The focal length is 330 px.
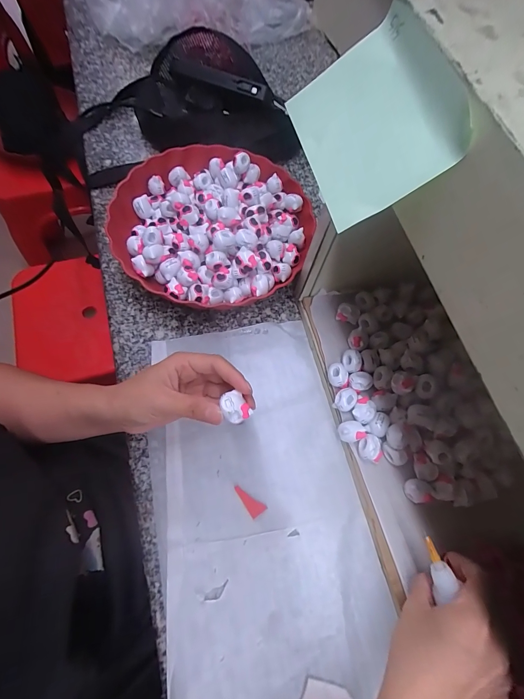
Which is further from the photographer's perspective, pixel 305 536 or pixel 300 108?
pixel 305 536

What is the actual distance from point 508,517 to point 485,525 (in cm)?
2.4

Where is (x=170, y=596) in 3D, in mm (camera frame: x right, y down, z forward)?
(-79, 215, 284)

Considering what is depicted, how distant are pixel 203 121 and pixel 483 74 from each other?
0.485 meters

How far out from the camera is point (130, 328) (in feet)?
1.275

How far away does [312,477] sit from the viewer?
1.088 ft

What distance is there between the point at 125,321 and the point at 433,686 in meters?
0.414

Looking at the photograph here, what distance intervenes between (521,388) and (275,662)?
295 millimetres

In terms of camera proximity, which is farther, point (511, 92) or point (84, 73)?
point (84, 73)

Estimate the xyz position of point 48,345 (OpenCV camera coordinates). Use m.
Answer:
(-0.439, -0.008, 0.676)

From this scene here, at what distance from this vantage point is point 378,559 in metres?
0.305

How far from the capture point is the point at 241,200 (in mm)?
418

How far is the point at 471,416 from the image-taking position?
0.329 meters

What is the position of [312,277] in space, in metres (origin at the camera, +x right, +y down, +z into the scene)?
(0.056, -0.080, 0.367)

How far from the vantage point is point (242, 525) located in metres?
0.310

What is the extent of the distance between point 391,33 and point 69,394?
1.152 ft

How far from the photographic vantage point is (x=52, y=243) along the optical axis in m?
1.394

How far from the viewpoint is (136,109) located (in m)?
0.553

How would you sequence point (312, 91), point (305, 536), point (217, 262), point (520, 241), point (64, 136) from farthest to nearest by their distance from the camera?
1. point (64, 136)
2. point (217, 262)
3. point (305, 536)
4. point (312, 91)
5. point (520, 241)

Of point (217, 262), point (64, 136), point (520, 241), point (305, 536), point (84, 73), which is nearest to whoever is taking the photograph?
point (520, 241)

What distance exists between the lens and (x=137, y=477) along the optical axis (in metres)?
0.323

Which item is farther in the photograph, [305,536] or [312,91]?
[305,536]

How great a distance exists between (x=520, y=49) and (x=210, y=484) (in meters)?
0.362
